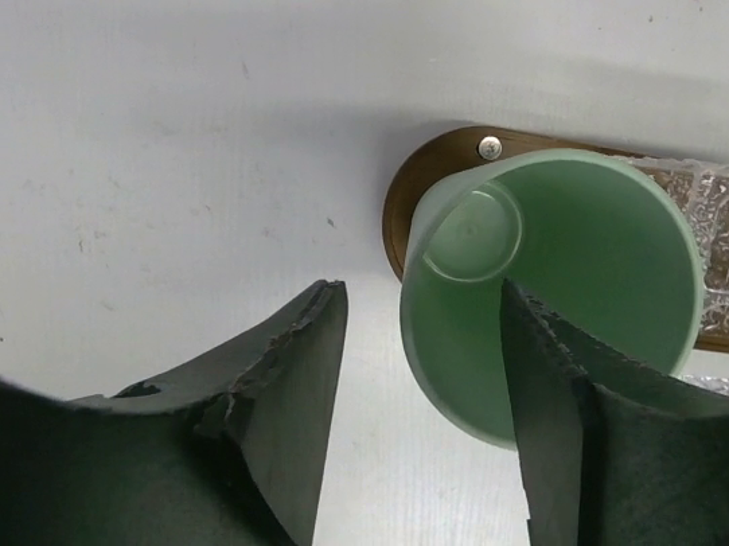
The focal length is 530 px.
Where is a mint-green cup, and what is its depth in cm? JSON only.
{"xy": [573, 223], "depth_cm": 20.7}
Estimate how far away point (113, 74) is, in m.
0.266
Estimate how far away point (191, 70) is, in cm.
26.9
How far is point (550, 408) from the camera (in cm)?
8.7
